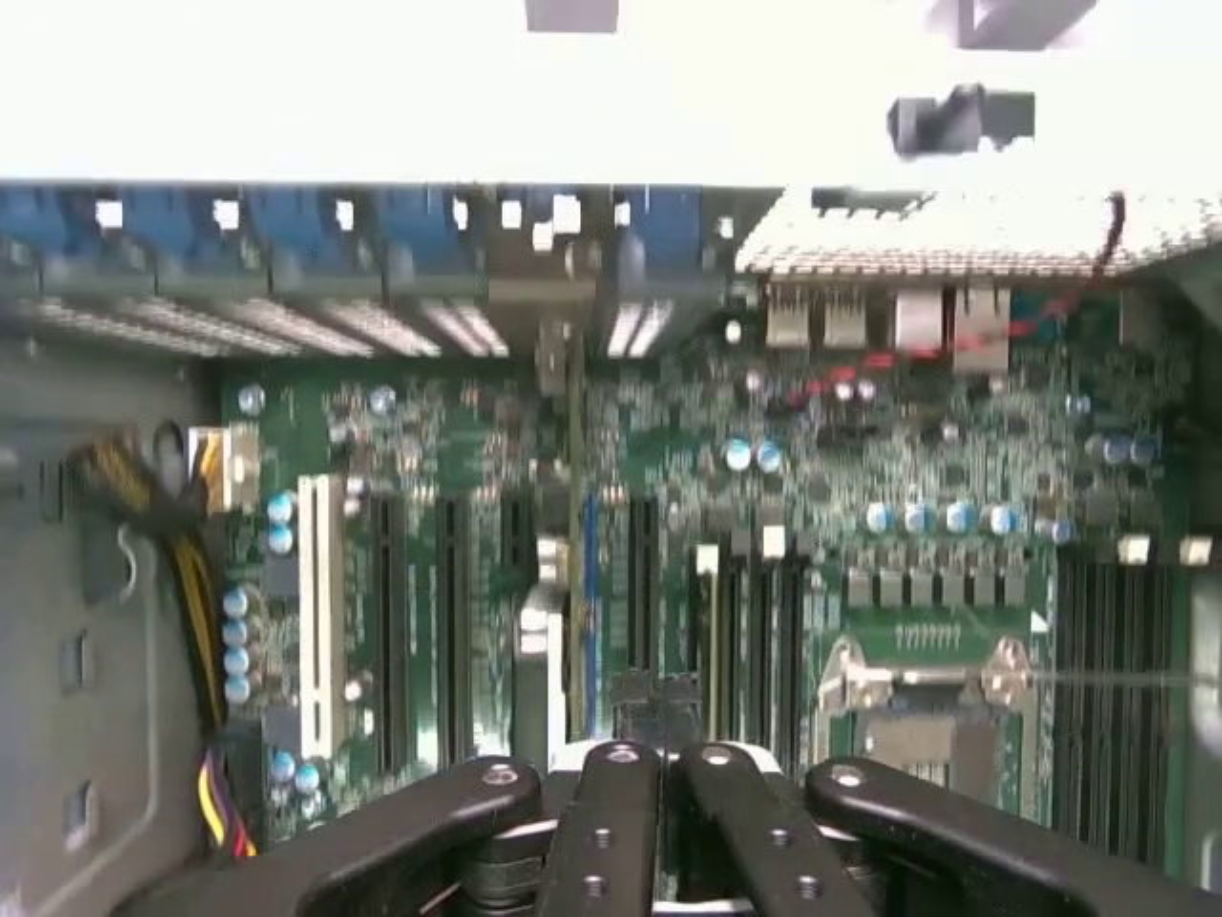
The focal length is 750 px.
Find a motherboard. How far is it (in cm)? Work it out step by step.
Pixel: (825, 511)
Edge pixels: (227, 567), (1138, 556)
Apparent span = √((1138 − 227)² + (567 − 556)²) = 911 px
True span ≈ 29.3 cm
Depth = focal length × true span / apparent span = 750 × 29.3 / 911 = 24.1 cm
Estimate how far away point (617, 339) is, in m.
0.199
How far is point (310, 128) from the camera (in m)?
0.093
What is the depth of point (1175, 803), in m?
0.256
